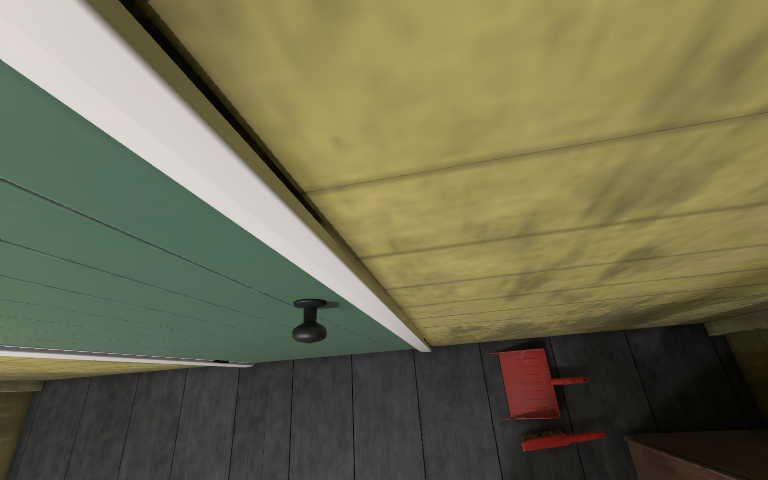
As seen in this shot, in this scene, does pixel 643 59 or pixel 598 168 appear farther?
pixel 598 168

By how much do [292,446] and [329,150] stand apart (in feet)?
5.121

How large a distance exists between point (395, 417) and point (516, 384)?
509 mm

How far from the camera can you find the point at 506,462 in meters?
1.228

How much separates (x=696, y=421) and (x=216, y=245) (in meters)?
1.652

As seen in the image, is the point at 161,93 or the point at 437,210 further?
the point at 437,210

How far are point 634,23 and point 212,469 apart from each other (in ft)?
6.203

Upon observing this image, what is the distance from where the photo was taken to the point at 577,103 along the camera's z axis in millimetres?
177

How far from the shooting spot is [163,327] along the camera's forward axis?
642mm

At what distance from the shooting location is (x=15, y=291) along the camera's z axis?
1.271 ft

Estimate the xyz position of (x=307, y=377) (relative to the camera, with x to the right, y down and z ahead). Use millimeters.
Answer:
(-348, 626, 1495)

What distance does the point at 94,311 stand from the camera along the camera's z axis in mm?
496

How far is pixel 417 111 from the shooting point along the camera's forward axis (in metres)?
0.175

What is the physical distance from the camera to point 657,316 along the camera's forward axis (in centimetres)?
100.8

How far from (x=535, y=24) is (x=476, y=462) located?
1.480m

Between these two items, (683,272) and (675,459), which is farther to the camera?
(675,459)

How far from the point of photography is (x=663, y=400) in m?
1.203

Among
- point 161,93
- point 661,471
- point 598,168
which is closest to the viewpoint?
point 161,93

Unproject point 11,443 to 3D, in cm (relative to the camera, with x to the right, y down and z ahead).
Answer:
(-186.1, 101.7, 164.2)

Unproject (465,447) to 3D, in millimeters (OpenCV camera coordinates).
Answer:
(316, 803, 1272)

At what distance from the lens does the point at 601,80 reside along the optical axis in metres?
0.164

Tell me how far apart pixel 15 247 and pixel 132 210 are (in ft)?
0.467

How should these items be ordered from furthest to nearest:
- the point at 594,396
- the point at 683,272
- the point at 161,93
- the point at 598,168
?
the point at 594,396 → the point at 683,272 → the point at 598,168 → the point at 161,93
